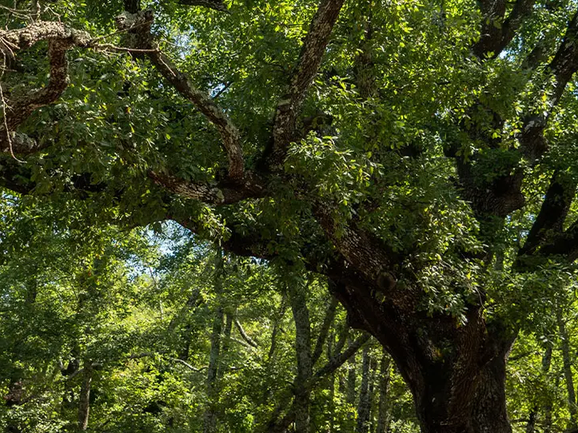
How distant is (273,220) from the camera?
7882 mm

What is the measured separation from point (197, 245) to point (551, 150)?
8315mm

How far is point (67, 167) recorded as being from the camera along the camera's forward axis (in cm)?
632

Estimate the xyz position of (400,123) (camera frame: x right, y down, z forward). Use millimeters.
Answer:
(1007, -858, 8344)

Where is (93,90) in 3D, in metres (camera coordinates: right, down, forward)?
(-1.33, -0.85, 6.05)

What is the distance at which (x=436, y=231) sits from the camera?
319 inches

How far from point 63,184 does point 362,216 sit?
9.38 feet

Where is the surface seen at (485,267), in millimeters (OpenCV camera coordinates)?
(1892, 480, 8993)

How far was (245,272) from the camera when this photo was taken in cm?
1299

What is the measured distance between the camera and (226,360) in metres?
17.3

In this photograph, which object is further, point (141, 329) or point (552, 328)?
point (141, 329)

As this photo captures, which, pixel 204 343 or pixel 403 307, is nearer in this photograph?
pixel 403 307

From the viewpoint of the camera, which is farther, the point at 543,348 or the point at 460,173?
the point at 543,348

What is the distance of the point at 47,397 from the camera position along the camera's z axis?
54.8 ft

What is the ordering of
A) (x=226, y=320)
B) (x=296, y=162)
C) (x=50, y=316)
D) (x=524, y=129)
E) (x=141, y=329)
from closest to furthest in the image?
(x=296, y=162)
(x=524, y=129)
(x=50, y=316)
(x=141, y=329)
(x=226, y=320)

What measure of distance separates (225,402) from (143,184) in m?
8.59

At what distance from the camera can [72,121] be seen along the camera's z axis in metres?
5.82

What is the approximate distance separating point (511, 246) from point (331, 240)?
210 cm

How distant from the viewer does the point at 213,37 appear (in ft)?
36.6

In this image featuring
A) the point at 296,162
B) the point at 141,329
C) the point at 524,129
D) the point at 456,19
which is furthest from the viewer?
the point at 141,329

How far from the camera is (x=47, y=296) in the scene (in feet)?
50.3

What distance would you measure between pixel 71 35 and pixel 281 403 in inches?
378

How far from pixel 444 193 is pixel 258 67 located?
209 cm
